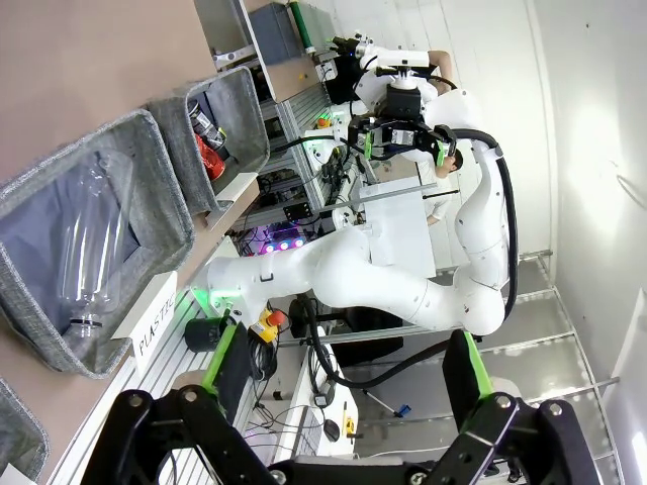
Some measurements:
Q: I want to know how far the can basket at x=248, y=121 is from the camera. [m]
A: 0.794 metres or so.
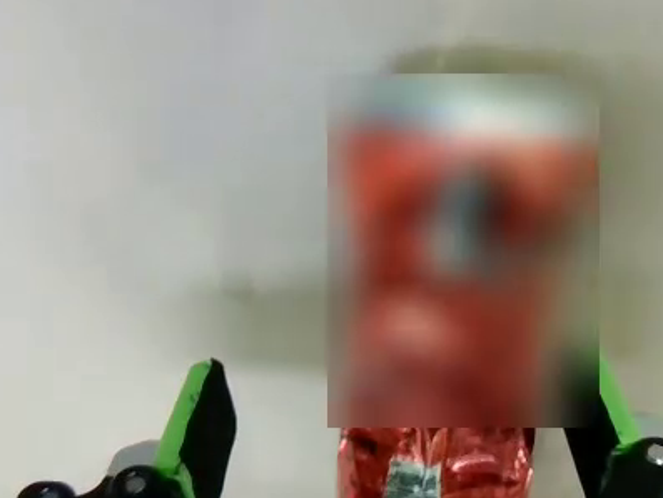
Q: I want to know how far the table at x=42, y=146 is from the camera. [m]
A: 0.164 metres or so.
